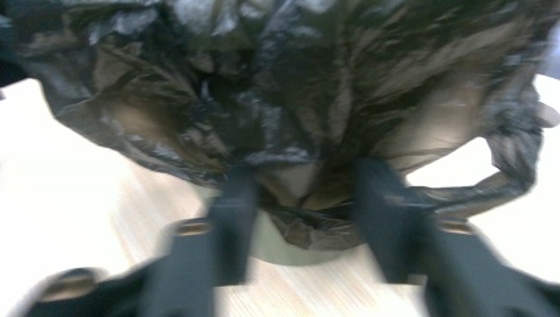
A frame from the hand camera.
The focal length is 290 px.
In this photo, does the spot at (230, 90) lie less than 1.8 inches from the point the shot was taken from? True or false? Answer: false
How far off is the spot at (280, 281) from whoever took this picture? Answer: 8.5 inches
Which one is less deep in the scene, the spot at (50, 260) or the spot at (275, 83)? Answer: the spot at (275, 83)
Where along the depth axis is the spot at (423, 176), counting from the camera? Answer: 10.6 inches
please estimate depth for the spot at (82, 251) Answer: 9.6 inches
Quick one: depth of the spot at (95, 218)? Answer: 10.5 inches
